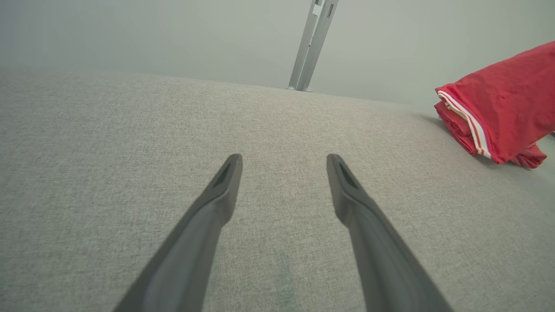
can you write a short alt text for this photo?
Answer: a robot gripper's two fingers reach over a grey surface, with a red cloth item with white trim off to the right.
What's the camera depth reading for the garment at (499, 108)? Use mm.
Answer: About 341 millimetres.
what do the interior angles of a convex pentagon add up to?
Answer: they add up to 540 degrees.
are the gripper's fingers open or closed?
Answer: open
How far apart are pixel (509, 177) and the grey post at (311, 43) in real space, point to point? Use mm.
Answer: It comes to 564 millimetres.
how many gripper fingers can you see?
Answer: there are two gripper fingers in view.
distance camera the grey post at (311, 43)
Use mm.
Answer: Roughly 650 millimetres from the viewpoint.
